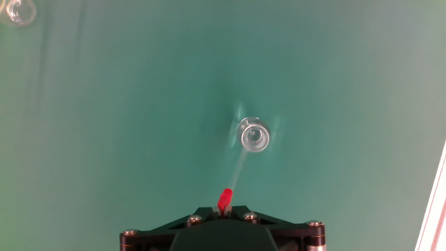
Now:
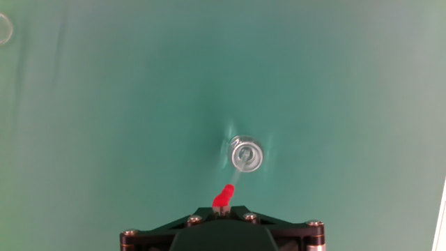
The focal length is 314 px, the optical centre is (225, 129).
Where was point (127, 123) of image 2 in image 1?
[144, 102]
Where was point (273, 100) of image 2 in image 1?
[281, 83]
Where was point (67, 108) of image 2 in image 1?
[89, 87]
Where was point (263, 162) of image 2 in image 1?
[270, 143]
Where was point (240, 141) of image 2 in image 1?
[248, 124]
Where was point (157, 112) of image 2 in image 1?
[172, 93]
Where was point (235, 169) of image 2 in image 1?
[242, 149]
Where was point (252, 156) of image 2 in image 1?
[260, 137]
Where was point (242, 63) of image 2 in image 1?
[252, 48]
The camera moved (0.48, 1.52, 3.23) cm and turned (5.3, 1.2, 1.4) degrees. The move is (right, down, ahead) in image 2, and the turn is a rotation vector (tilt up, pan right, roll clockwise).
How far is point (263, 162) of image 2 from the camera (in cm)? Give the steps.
Match in image 1: (270, 143)
Lens distortion: small
Without the rotation = (270, 143) rotated by (-5.3, -1.2, -1.4) degrees = (264, 171)
Parallax in y = 171 − 162 = 9 px, too small to triangulate
Depth by eye ≈ 45.2 cm
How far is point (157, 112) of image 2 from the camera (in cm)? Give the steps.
Match in image 1: (172, 93)
Lens distortion: small
Without the rotation = (172, 93) rotated by (-5.3, -1.2, -1.4) degrees = (165, 123)
Parallax in y = 123 − 112 = 11 px
Pixels from centre = 123 − 129 = -6 px
Depth = (focal length × move down − pixels from centre × move ahead) / parallax = (314 × 1.52 − (-6) × 3.23) / 11 = (477.28 − (-19.38)) / 11 = 496.66 / 11 = 45.2 cm
